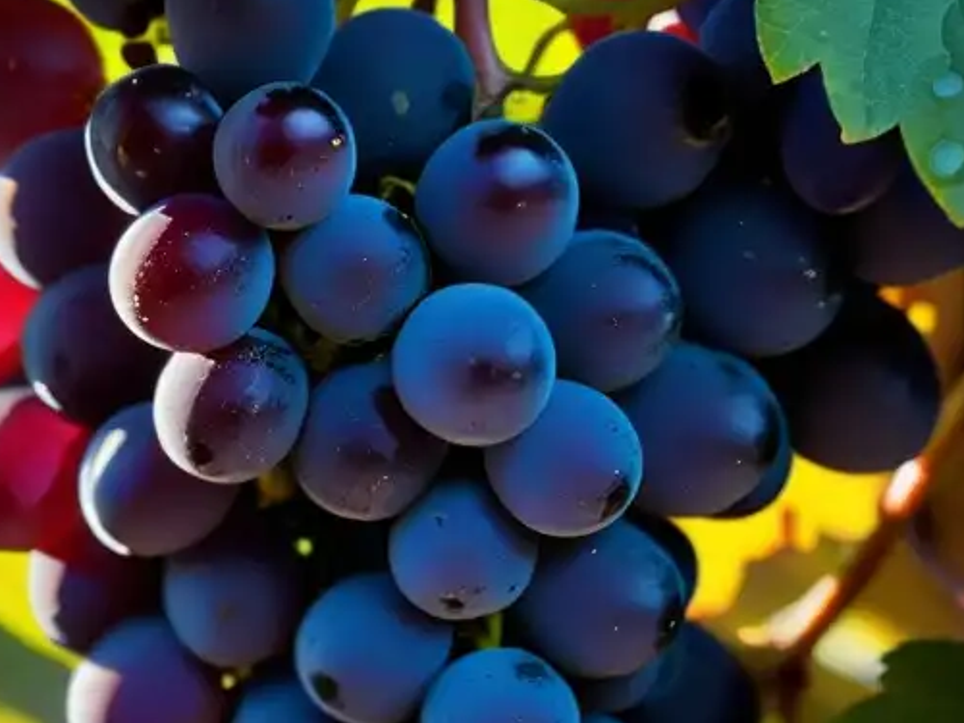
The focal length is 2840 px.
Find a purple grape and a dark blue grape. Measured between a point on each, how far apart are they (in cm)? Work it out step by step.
Purple grape: pixel (232, 407), depth: about 24.3 cm
Dark blue grape: pixel (642, 118), depth: about 25.4 cm
Difference across the image: about 4.6 cm
Depth difference = 25.4 - 24.3 = 1.1 cm
Distance = sqrt(difference across the image^2 + depth difference^2) = sqrt(4.6^2 + 1.1^2) = 4.7 cm
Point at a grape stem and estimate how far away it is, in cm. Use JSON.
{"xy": [899, 502], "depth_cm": 30.9}
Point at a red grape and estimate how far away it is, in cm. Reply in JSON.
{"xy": [0, 74], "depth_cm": 27.8}
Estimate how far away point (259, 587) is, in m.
0.26
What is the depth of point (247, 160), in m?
0.24
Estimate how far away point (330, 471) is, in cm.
24.7
